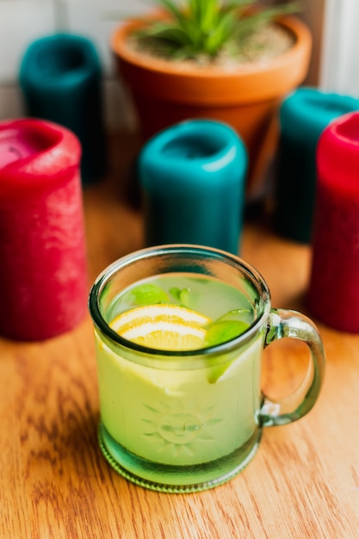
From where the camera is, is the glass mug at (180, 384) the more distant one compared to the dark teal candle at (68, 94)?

no

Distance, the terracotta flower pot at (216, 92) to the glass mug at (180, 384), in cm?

~26.8 cm

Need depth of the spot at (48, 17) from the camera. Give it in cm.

Around 86.8 cm.

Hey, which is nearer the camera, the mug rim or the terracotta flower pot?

That's the mug rim.

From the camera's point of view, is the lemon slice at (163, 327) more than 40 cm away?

yes

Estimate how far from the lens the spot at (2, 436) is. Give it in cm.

The depth is 59.0 cm.

